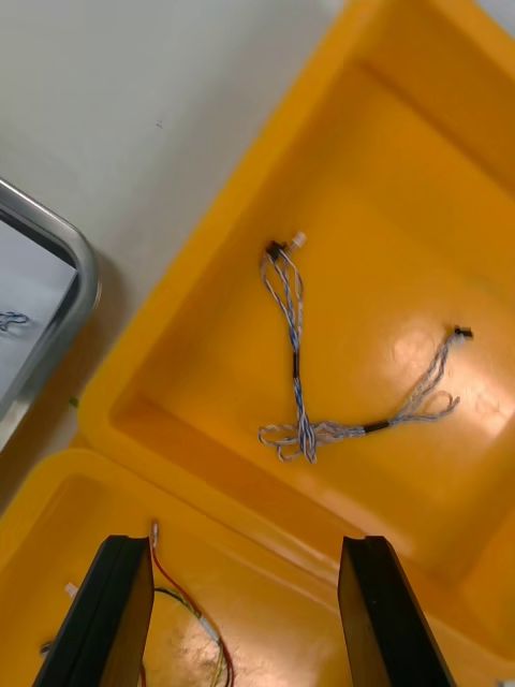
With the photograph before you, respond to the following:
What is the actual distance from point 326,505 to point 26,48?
36.2 centimetres

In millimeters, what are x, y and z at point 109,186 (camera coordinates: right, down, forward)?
(-89, -101, 272)

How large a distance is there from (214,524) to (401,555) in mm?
177

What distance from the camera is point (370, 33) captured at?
221mm

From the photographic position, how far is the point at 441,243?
0.300 metres

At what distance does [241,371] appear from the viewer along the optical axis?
294 millimetres

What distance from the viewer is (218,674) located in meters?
0.322

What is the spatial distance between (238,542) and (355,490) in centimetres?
11.3

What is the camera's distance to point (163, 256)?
28.1 cm

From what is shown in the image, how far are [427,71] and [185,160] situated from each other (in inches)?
6.22

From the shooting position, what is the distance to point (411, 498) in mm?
323

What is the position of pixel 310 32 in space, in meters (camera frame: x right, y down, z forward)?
(0.041, -0.204, 0.275)

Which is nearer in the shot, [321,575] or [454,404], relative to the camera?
[321,575]

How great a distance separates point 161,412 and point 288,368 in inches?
3.64

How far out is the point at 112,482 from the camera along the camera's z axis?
0.228 metres

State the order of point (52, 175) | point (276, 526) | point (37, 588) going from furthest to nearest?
point (37, 588) → point (52, 175) → point (276, 526)

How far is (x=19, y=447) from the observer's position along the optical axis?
286 millimetres

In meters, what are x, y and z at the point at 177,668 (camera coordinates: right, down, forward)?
(-0.054, 0.246, 0.317)

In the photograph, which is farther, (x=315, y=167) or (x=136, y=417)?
(x=315, y=167)

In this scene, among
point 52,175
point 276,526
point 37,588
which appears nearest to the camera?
point 276,526

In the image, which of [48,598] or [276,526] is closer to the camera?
[276,526]

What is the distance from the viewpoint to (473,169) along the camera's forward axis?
0.296 metres

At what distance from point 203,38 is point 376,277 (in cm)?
19.2
